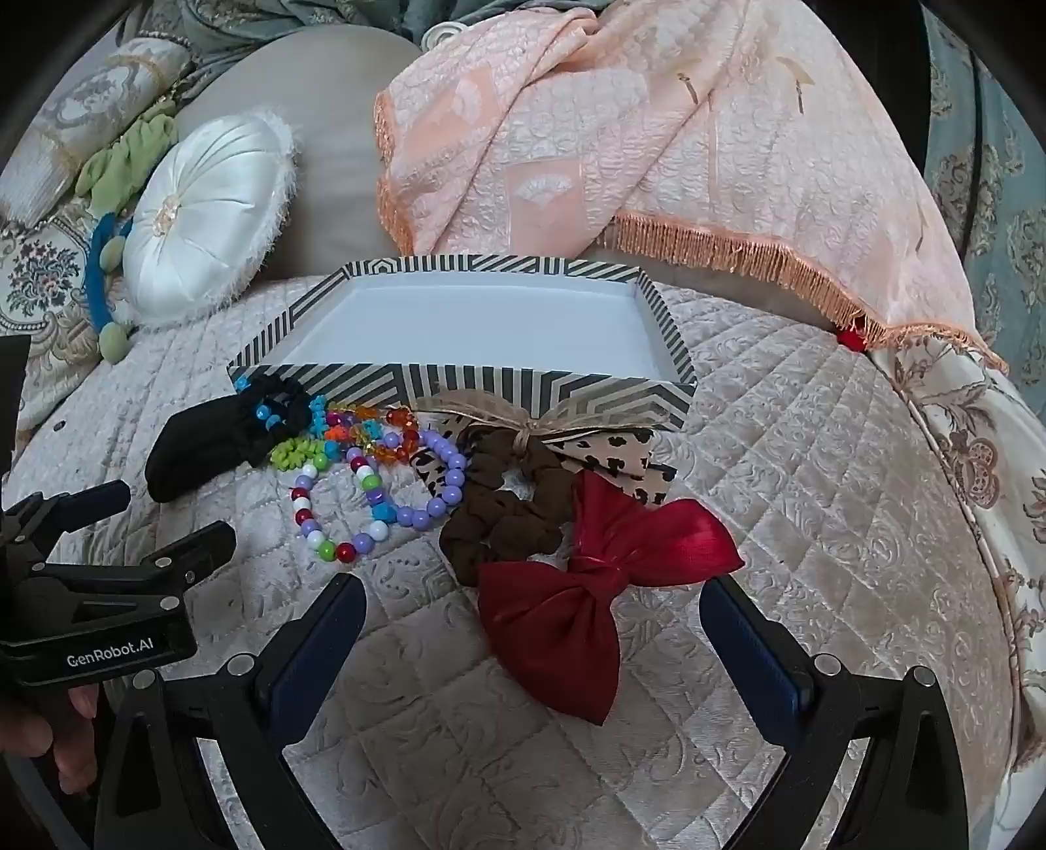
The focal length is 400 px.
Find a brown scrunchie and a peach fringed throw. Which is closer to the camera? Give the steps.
Brown scrunchie: pixel (517, 529), depth ~ 15.8 cm
Peach fringed throw: pixel (684, 169), depth ~ 34.6 cm
Compare the depths: 15.8 < 34.6
Closer: brown scrunchie
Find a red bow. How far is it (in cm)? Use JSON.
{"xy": [550, 627], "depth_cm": 13.5}
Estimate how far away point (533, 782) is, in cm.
10.6
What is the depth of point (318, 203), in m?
0.47
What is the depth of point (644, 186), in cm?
37.0
